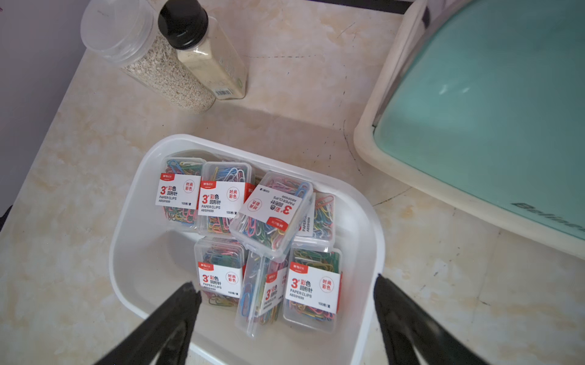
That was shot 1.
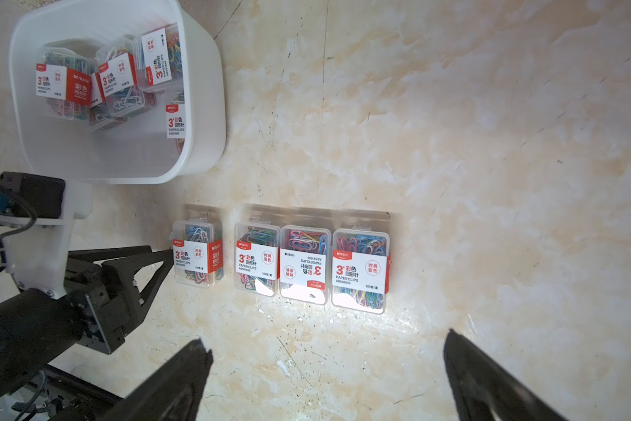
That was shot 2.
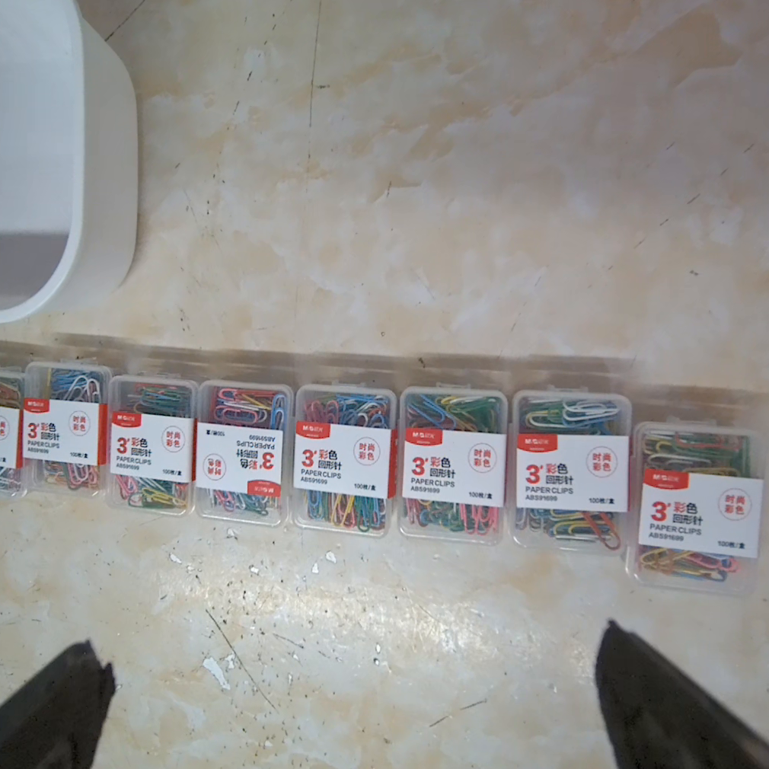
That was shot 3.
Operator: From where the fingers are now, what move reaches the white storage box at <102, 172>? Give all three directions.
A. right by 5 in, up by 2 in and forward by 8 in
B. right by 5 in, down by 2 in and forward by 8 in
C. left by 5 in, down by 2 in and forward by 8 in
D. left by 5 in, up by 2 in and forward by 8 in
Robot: D
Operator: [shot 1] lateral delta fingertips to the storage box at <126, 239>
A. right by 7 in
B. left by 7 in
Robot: B
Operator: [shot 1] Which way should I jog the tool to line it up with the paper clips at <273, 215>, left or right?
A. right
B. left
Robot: B
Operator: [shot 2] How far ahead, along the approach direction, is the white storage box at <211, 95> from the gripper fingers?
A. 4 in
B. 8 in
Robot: B
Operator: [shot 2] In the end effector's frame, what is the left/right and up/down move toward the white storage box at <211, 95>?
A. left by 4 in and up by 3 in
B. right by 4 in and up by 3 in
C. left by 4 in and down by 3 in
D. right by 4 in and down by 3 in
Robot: A
